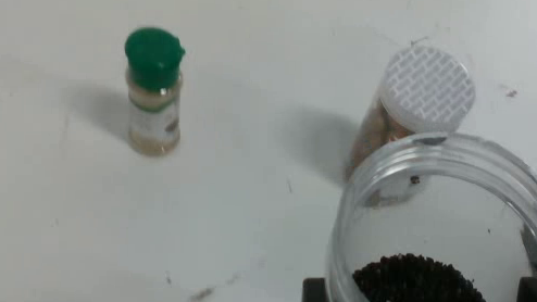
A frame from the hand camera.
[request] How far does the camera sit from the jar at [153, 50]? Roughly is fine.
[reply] 43 cm
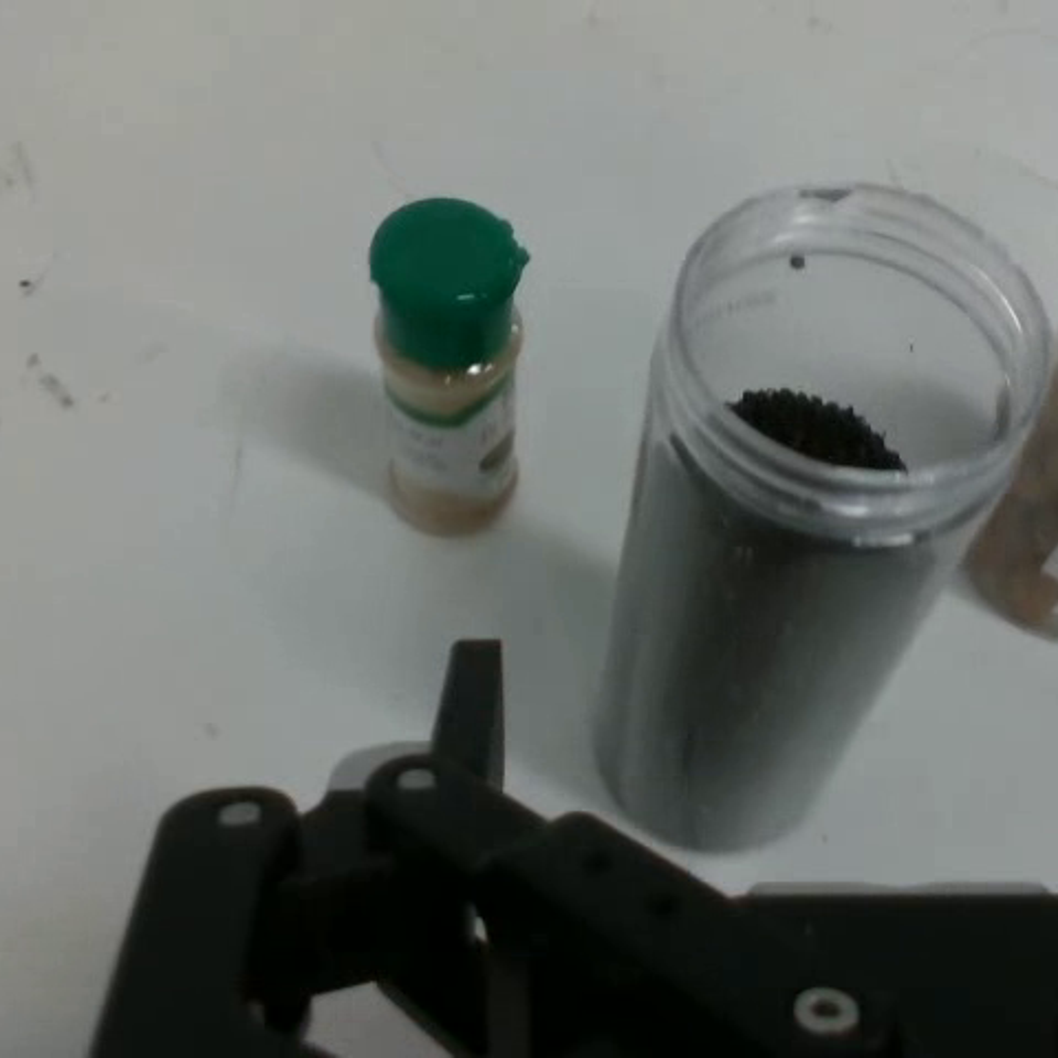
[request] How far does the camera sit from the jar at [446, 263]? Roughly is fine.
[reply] 32 cm
